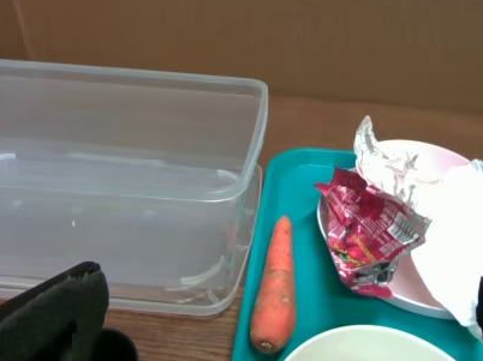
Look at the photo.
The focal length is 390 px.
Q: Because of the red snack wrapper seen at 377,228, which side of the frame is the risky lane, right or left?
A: right
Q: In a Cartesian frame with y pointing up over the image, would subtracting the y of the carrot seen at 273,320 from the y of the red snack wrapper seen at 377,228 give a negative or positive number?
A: positive
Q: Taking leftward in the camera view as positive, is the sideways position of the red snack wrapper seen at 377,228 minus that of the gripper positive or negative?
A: negative
